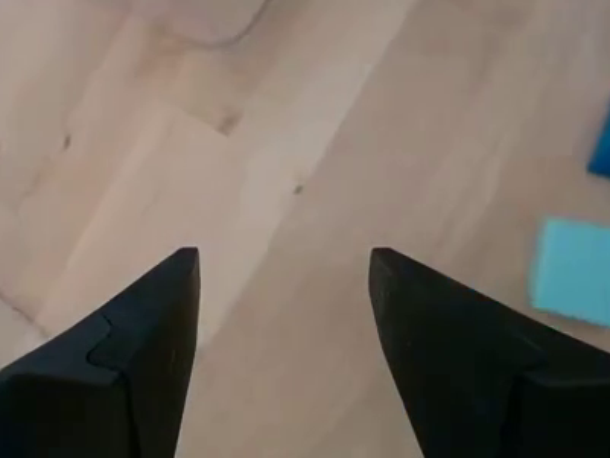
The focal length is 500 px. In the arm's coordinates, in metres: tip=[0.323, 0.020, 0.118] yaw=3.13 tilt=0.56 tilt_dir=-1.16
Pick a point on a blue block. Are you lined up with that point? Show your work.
Blue block: at (584, 251)
Going straight down, the gripper lands at: (326, 273)
Error right in the picture ≈ 0.100 m
Error up in the picture ≈ 0.008 m
Picture right, in the arm's axes = (cos(yaw), sin(yaw)) = (cos(3.13), sin(3.13)) = (-1.000, 0.012)
Picture up, in the arm's axes = (-sin(yaw), cos(yaw)) = (-0.012, -1.000)
Move = error right × picture right + error up × picture up = 0.100 × (-1.000, 0.012) + 0.008 × (-0.012, -1.000) = (-0.100, -0.007) m
Goal = tip + move = (0.323, 0.020) + (-0.100, -0.007) = (0.223, 0.013) m
Length of the move = √((-0.100)² + (-0.007)²) = 0.100 m
Lined up (within 0.02 m)? 0.100 ≥ 0.02, so no
